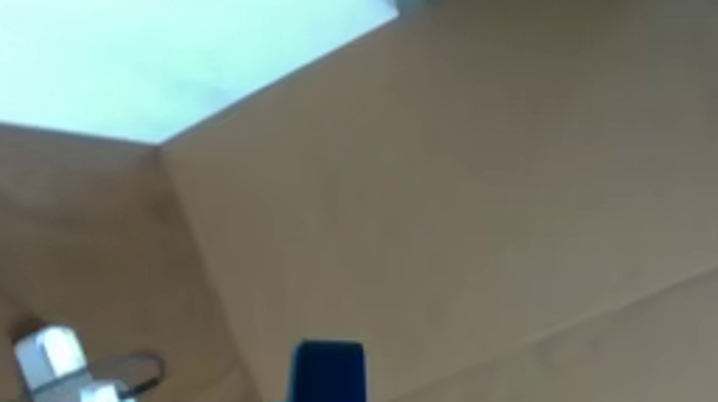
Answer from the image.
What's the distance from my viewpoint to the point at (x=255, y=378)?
111 centimeters.
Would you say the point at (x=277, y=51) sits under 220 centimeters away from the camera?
Yes.
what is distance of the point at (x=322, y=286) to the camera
109 centimeters.
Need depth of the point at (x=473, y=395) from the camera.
104 centimeters.
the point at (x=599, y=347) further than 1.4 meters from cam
No.
